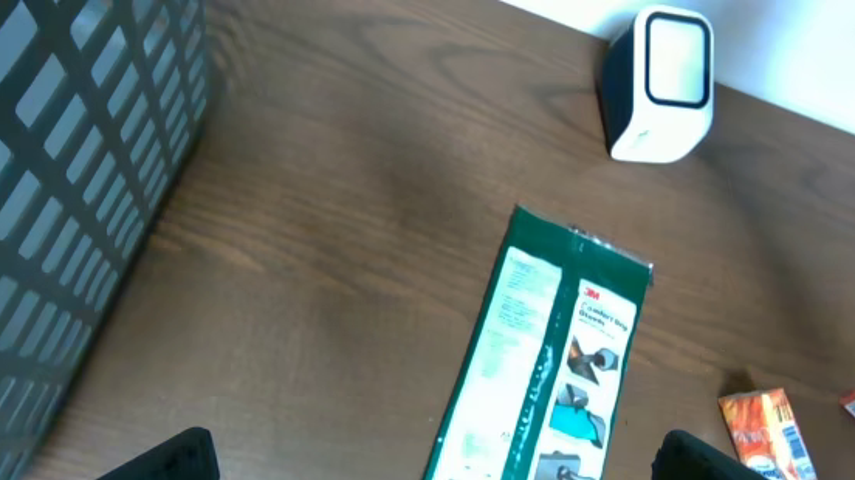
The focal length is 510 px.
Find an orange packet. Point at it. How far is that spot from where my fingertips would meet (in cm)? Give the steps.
Where the fingertips would meet: at (427, 457), depth ≈ 9.5 cm
Orange packet: at (772, 449), depth ≈ 40.0 cm
Ahead = object depth − fingertip depth = 40.0 − 9.5 = 30.5 cm
Right of the fingertips ≈ 27.4 cm
Down from the fingertips ≈ 10.3 cm
Straight-line distance = √(ahead² + right² + down²) = √(30.5² + 27.4² + 10.3²) = 42.3 cm
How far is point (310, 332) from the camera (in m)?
0.383
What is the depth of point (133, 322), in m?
0.355
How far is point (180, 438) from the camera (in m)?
0.085
